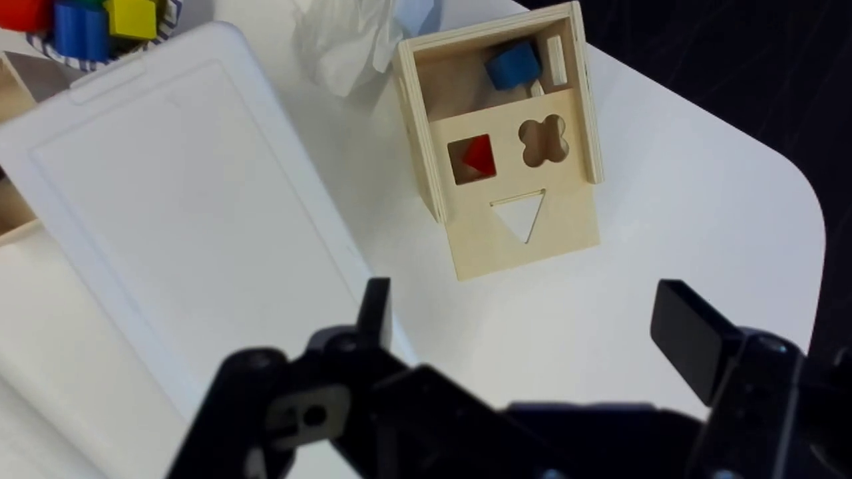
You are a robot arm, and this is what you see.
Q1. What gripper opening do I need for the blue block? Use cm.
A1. 3.4

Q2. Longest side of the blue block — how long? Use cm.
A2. 4.8

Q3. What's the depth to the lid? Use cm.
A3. 39.5

